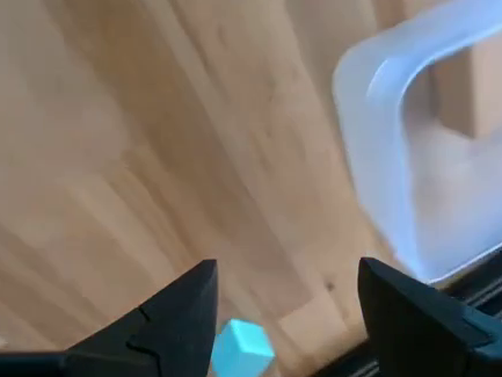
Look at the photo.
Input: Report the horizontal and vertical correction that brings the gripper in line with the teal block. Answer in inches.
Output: The planar move that aligns the end effector with the teal block is 0.8 inches left and 4.6 inches down.
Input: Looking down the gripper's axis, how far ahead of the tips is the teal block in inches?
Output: Along the tool axis, the teal block sits beyond the tool tip by 3.8 inches.
